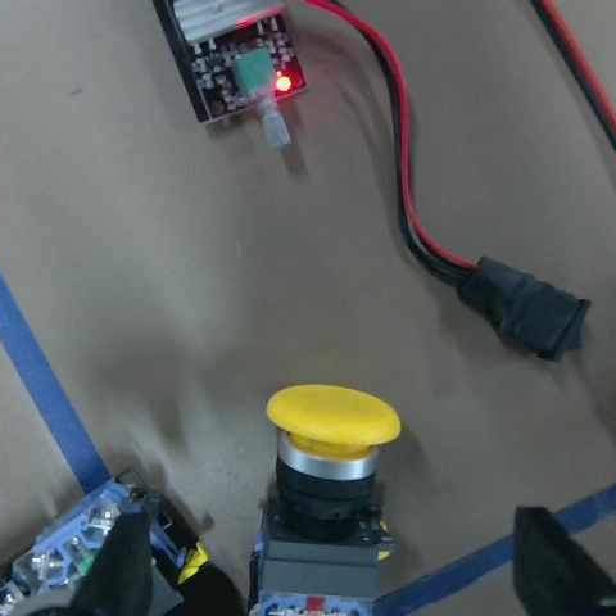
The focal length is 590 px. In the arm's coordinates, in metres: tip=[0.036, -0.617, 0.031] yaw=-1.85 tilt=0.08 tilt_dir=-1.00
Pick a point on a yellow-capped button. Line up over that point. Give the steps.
Yellow-capped button: pixel (333, 422)
Spot straight below the gripper: (324, 514)
Error right in the picture ≈ 0.003 m
Error up in the picture ≈ 0.026 m
Picture right, in the arm's axes = (cos(yaw), sin(yaw)) = (cos(-1.85), sin(-1.85)) = (-0.276, -0.961)
Picture up, in the arm's axes = (-sin(yaw), cos(yaw)) = (0.961, -0.276)
Move = error right × picture right + error up × picture up = 0.003 × (-0.276, -0.961) + 0.026 × (0.961, -0.276) = (0.024, -0.010) m
Target = tip + move = (0.036, -0.617) + (0.024, -0.010) = (0.060, -0.627) m
Distance to move = √(0.024² + (-0.010)²) = 0.026 m
Already lined up (within 0.02 m)? 0.026 ≥ 0.02, so no
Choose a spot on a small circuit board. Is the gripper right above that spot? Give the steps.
Small circuit board: pixel (204, 60)
Spot straight below the gripper: (324, 514)
Error right in the picture ≈ -0.031 m
Error up in the picture ≈ 0.130 m
Picture right, in the arm's axes = (cos(yaw), sin(yaw)) = (cos(-1.85), sin(-1.85)) = (-0.276, -0.961)
Picture up, in the arm's axes = (-sin(yaw), cos(yaw)) = (0.961, -0.276)
Move = error right × picture right + error up × picture up = -0.031 × (-0.276, -0.961) + 0.130 × (0.961, -0.276) = (0.133, -0.006) m
Target = tip + move = (0.036, -0.617) + (0.133, -0.006) = (0.169, -0.623) m
Distance to move = √(0.133² + (-0.006)²) = 0.133 m
Lined up (within 0.02 m)? 0.133 ≥ 0.02, so no
